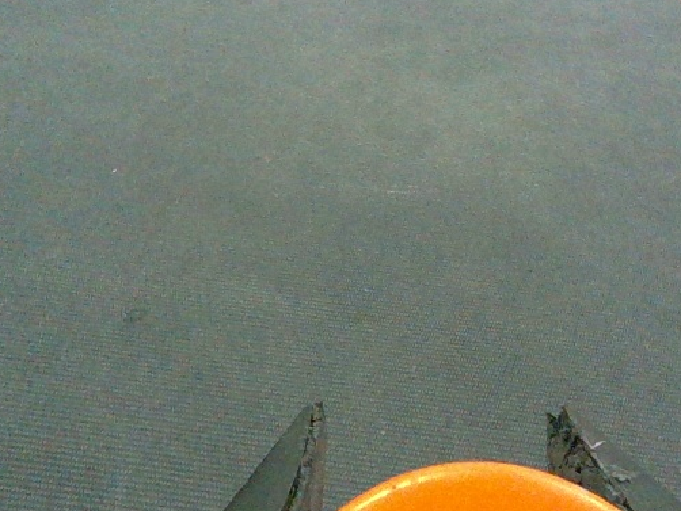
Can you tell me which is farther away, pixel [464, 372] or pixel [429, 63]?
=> Pixel [429, 63].
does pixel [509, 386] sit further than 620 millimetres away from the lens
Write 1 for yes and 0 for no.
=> 0
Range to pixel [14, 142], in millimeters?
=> 369 millimetres.
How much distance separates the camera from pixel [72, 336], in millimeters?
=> 271 millimetres.
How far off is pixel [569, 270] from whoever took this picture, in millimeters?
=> 302 millimetres.
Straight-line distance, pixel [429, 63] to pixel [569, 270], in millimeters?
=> 233 millimetres.
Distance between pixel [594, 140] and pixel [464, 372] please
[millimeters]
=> 231 millimetres.
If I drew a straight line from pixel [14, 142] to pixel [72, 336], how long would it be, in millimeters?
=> 169 millimetres.
